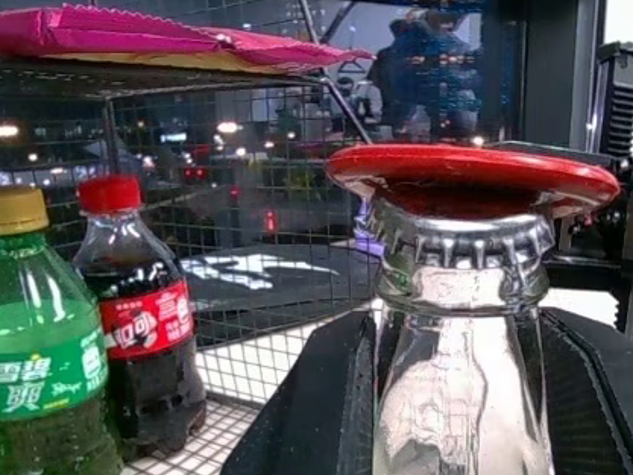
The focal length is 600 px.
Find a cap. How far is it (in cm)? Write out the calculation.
Position in the image: (2, 210)
Endpoints: (5, 187), (5, 234)
Span in pixels = 234 - 187 = 47 px
True span ≈ 2.1 cm
Distance = focal length * true span / span in pixels = 600 * 2.1 / 47 = 26.8 cm
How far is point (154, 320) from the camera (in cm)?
32.1
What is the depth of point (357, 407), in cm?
7.8
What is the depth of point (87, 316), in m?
0.281
